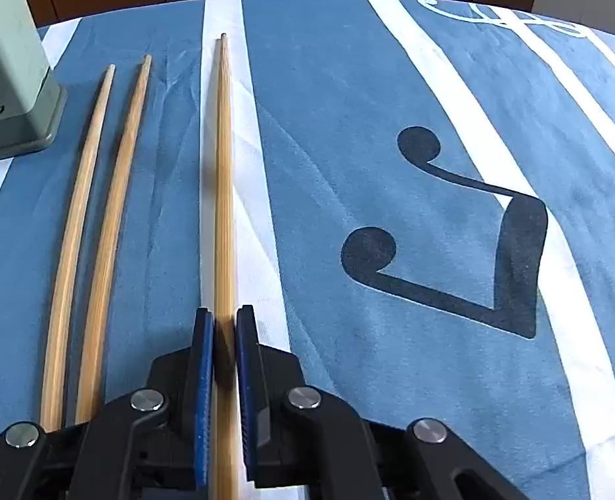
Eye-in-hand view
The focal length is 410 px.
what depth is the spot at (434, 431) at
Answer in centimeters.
6.9
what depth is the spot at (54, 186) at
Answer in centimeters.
16.0
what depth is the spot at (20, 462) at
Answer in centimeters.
4.8
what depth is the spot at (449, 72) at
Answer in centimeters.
23.2
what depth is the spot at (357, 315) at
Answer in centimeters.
13.9
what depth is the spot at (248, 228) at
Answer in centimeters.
15.5
